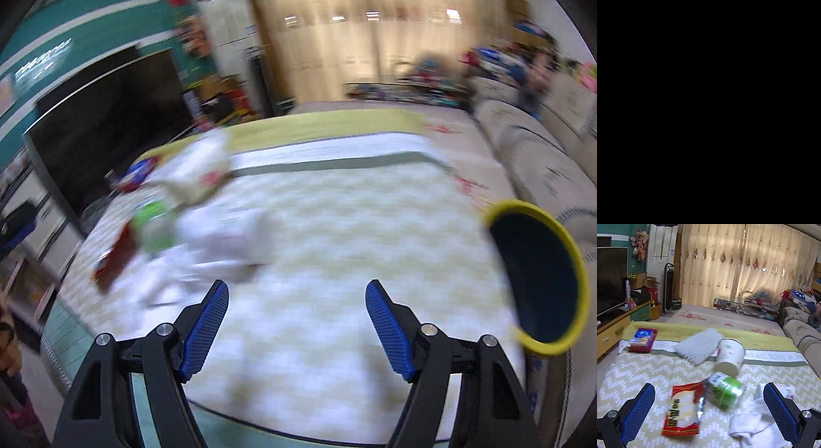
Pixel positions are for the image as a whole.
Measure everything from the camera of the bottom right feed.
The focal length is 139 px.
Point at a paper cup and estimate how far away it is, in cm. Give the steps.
Location: (730, 356)
Endpoints: (717, 353), (743, 361)
Size in pixels = √((743 - 717)² + (361 - 353)²) = 27 px
Actual size ≈ 6.4 cm
Depth = focal length · actual size / size in pixels = 139 · 6.4 / 27 = 32.9 cm
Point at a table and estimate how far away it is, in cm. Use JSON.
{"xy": [646, 370], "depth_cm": 31.3}
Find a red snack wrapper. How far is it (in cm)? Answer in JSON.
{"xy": [684, 409], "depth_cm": 22.5}
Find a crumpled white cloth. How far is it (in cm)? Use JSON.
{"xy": [756, 431], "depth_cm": 21.7}
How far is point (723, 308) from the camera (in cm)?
257.0
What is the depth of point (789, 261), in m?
2.054
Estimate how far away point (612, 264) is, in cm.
124.8
